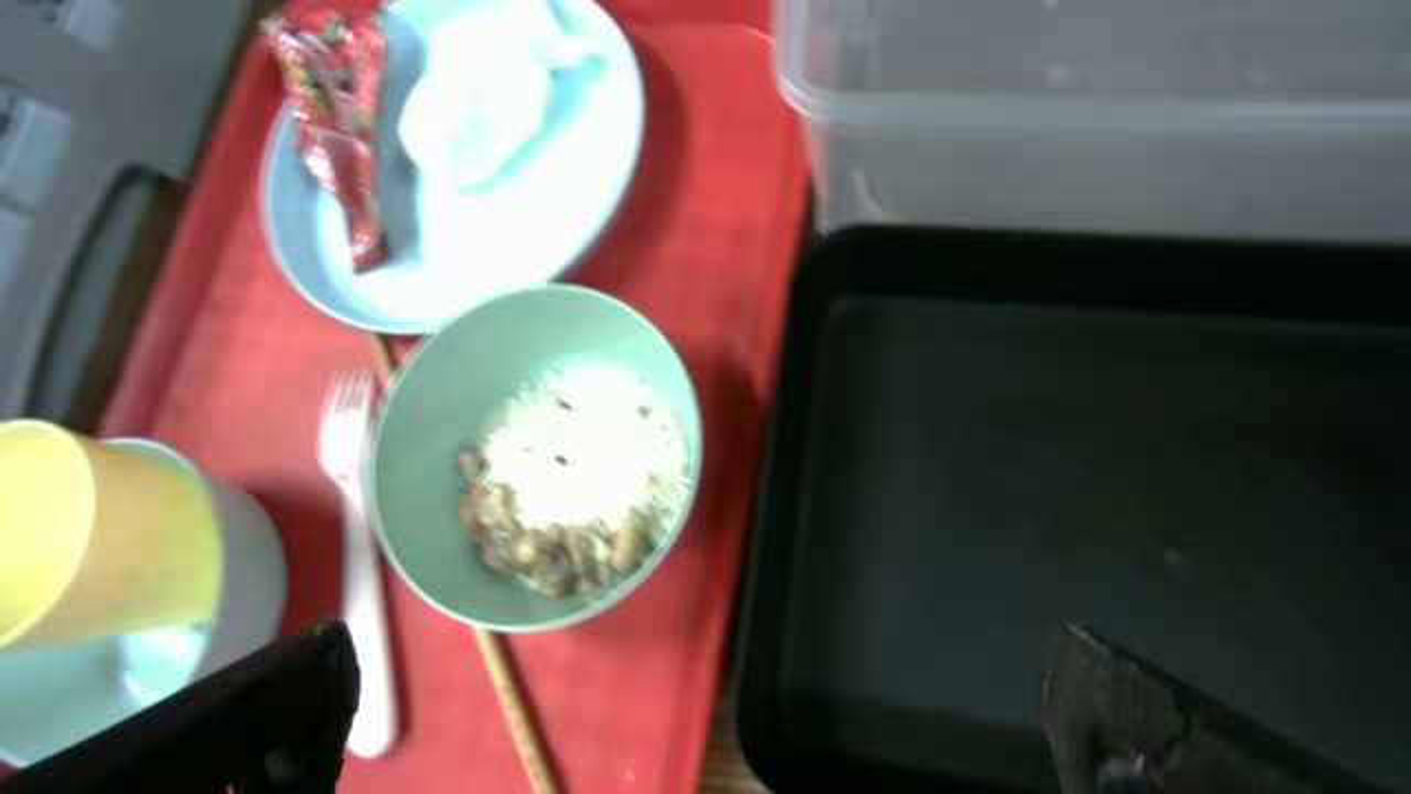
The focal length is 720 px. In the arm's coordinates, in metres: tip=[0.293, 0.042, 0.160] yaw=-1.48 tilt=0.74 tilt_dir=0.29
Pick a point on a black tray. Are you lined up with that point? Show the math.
Black tray: at (1090, 437)
Going straight down, the gripper lands at: (784, 630)
Offset right in the image ~ 0.108 m
Offset up in the image ~ 0.064 m
Image right, in the arm's axes = (cos(yaw), sin(yaw)) = (cos(-1.48), sin(-1.48)) = (0.091, -0.996)
Image up, in the arm's axes = (-sin(yaw), cos(yaw)) = (0.996, 0.091)
Move = offset right * image right + offset up * image up = 0.108 * (0.091, -0.996) + 0.064 * (0.996, 0.091) = (0.074, -0.102) m
Goal = tip + move = (0.293, 0.042) + (0.074, -0.102) = (0.367, -0.060) m
Length of the move = sqrt(0.074**2 + (-0.102)**2) = 0.126 m
Lined up (within 0.02 m)? 0.126 >= 0.02, so no
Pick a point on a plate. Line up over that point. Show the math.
Plate: at (481, 243)
Going straight down, the gripper lands at: (784, 630)
Offset right in the image ~ -0.129 m
Offset up in the image ~ 0.162 m
Image right, in the arm's axes = (cos(yaw), sin(yaw)) = (cos(-1.48), sin(-1.48)) = (0.091, -0.996)
Image up, in the arm's axes = (-sin(yaw), cos(yaw)) = (0.996, 0.091)
Move = offset right * image right + offset up * image up = -0.129 * (0.091, -0.996) + 0.162 * (0.996, 0.091) = (0.150, 0.143) m
Goal = tip + move = (0.293, 0.042) + (0.150, 0.143) = (0.443, 0.185) m
Length of the move = sqrt(0.150**2 + 0.143**2) = 0.207 m
Already lined up (within 0.02 m)? 0.207 >= 0.02, so no
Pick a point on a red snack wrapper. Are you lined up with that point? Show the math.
Red snack wrapper: at (325, 34)
Going straight down, the gripper lands at: (784, 630)
Offset right in the image ~ -0.209 m
Offset up in the image ~ 0.271 m
Image right, in the arm's axes = (cos(yaw), sin(yaw)) = (cos(-1.48), sin(-1.48)) = (0.091, -0.996)
Image up, in the arm's axes = (-sin(yaw), cos(yaw)) = (0.996, 0.091)
Move = offset right * image right + offset up * image up = -0.209 * (0.091, -0.996) + 0.271 * (0.996, 0.091) = (0.251, 0.233) m
Goal = tip + move = (0.293, 0.042) + (0.251, 0.233) = (0.544, 0.275) m
Length of the move = sqrt(0.251**2 + 0.233**2) = 0.342 m
Lined up (within 0.02 m)? 0.342 >= 0.02, so no
